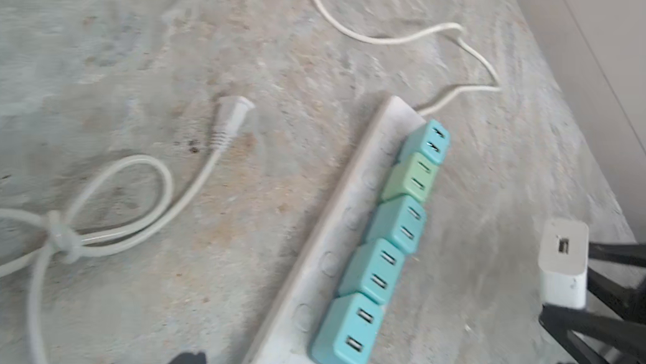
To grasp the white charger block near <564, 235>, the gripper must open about 2.8 cm.
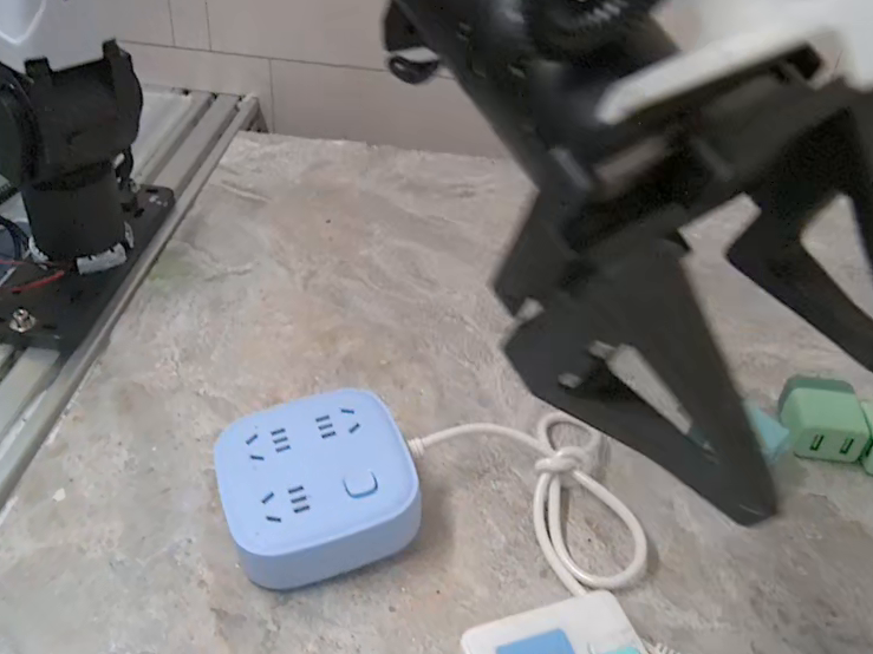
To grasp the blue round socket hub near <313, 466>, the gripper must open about 9.7 cm.
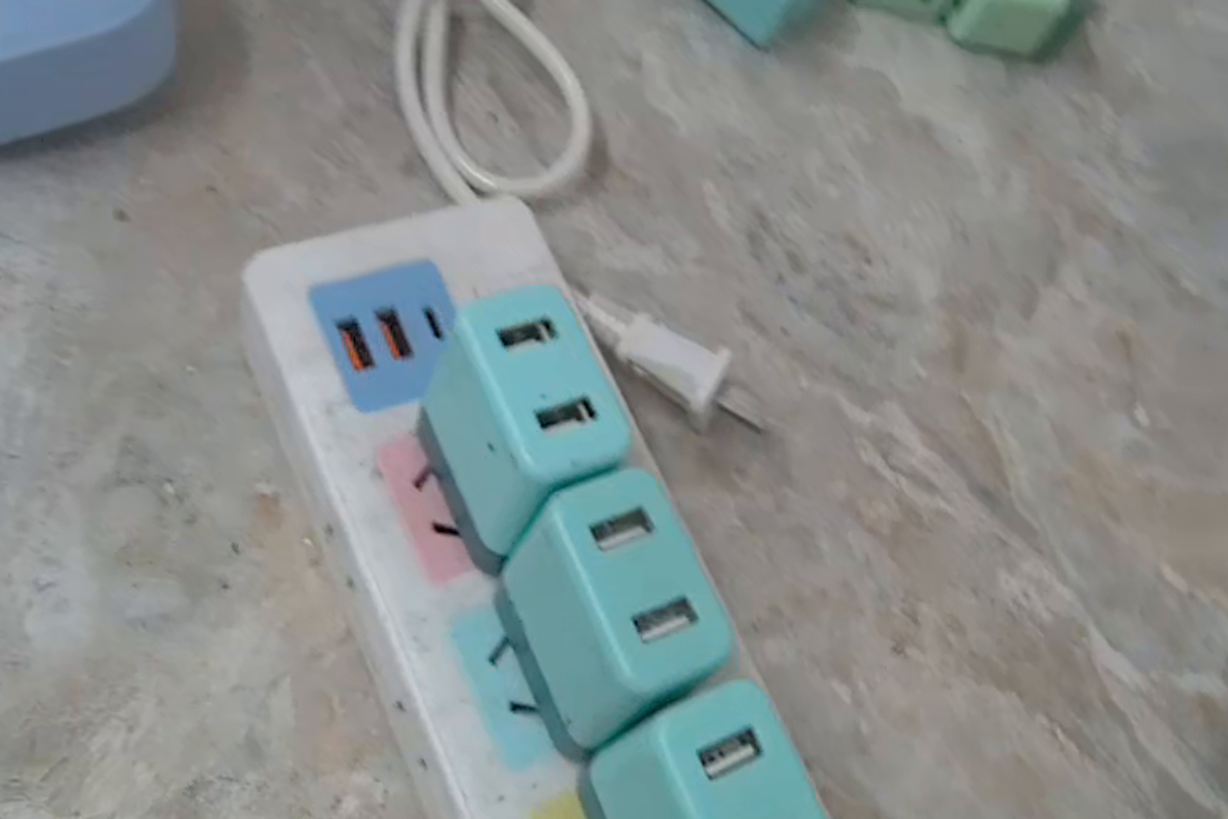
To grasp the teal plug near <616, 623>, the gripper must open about 4.2 cm.
